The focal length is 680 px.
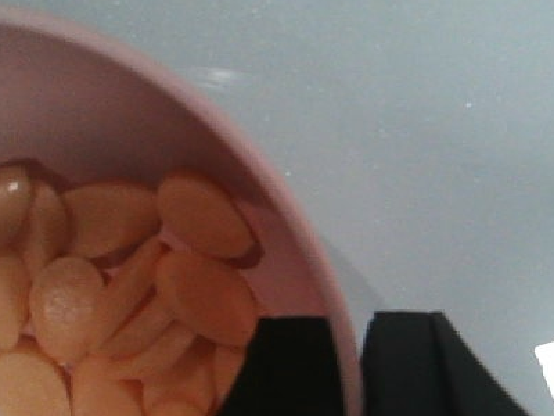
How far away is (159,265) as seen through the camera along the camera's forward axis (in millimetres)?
158

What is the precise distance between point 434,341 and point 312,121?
74mm

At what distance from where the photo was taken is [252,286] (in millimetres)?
153

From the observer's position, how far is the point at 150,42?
0.552 feet

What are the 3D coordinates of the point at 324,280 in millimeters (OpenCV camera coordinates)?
(10, 15, 142)

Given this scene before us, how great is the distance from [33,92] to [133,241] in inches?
1.65

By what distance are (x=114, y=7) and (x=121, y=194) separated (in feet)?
0.157

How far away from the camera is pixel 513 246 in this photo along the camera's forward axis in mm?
155

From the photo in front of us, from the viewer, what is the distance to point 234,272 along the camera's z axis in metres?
0.154

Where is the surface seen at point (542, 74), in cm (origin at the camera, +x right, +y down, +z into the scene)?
(6.0, -3.0, 15.0)

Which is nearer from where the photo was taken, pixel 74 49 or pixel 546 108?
pixel 74 49

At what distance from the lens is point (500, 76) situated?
0.497ft

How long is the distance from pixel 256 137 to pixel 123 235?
3.8cm

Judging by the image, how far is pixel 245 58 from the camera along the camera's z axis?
164mm

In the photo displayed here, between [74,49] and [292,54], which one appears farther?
[292,54]

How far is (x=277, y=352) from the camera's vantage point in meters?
0.102

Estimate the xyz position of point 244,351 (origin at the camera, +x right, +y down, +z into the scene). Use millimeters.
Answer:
(-7, 31, 152)

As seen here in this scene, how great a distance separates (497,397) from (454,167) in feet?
0.259

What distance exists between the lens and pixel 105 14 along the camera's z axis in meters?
0.170

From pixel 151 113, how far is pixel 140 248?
0.124ft
